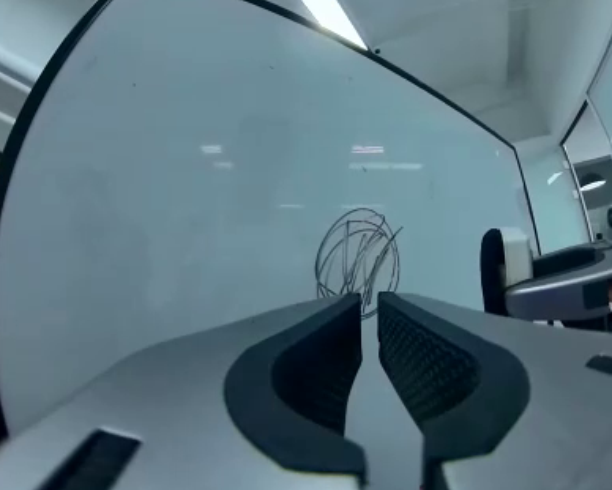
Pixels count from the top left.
Operator: Which of the spot at column 201, row 222 and the spot at column 510, row 92 is at the front, depth-wise?
Robot: The spot at column 201, row 222.
Operator: From this vantage point, how far off is the spot at column 581, row 175?
Robot: 54.8 inches from the camera.
Operator: how far is the spot at column 201, row 222 from the spot at column 510, row 92 in real life
Robot: 140.9 inches
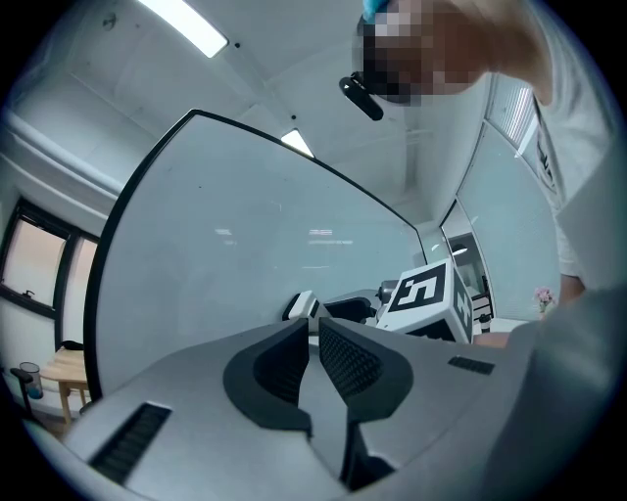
Operator: Which of the spot at column 293, row 147 and the spot at column 225, row 192 is at the front, depth-wise?
Robot: The spot at column 225, row 192.
Operator: From this vantage point, how far off is the spot at column 289, row 280?
Robot: 9.3 inches from the camera.
Operator: how far is the spot at column 225, row 192 from the spot at column 308, row 218 in real life
Robot: 6.5 inches
